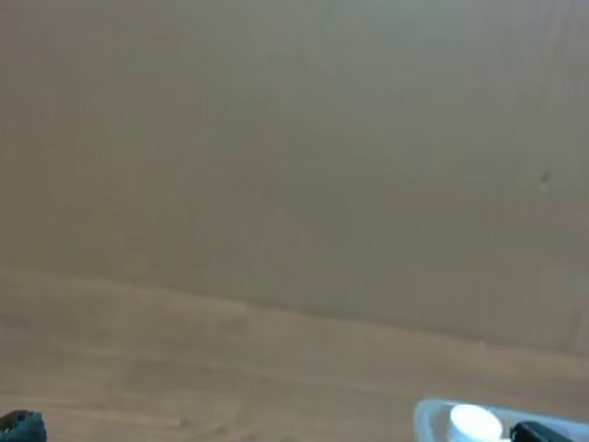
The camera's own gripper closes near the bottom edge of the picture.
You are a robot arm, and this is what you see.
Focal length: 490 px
Operator: Fingertips: closer than 40 cm to the dark bottle? Format: JSON
Robot: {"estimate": true}
